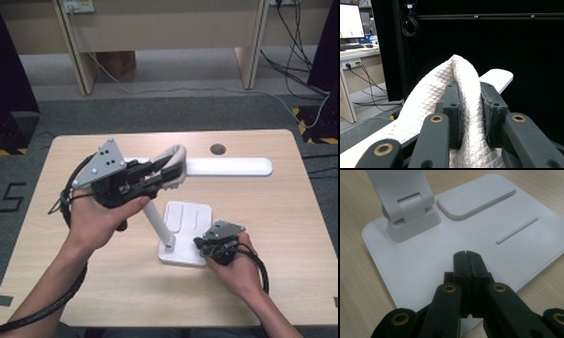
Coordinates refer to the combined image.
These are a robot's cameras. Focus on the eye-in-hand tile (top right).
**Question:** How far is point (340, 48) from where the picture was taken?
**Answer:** Approximately 61.2 in

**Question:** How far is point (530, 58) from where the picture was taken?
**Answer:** Approximately 39.3 in

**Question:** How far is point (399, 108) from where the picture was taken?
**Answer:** Approximately 74.3 in

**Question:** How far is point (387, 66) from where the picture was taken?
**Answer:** Approximately 59.4 in

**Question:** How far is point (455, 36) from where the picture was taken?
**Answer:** Approximately 48.6 in

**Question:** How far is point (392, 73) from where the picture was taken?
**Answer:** Approximately 61.8 in

